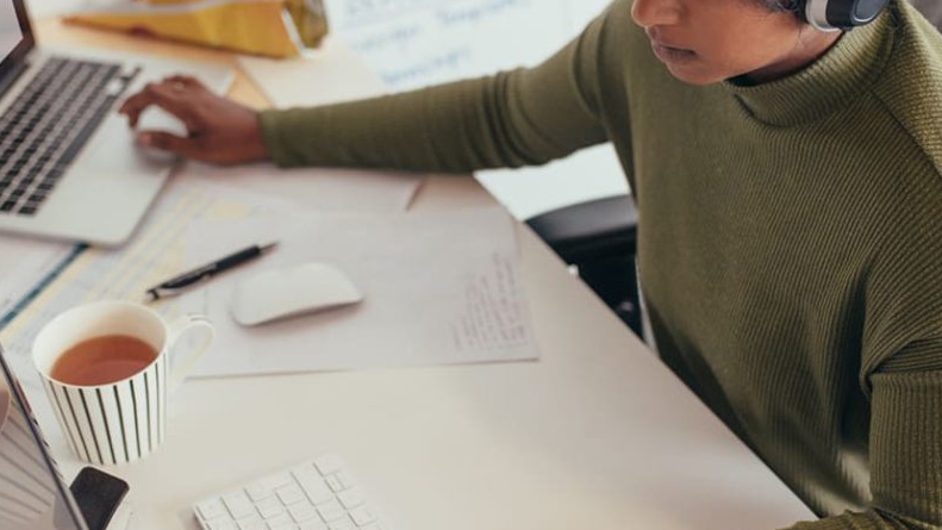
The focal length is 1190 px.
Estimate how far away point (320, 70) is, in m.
1.33
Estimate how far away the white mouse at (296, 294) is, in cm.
100.8
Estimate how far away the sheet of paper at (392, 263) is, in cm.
103.3
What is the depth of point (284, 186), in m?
1.17
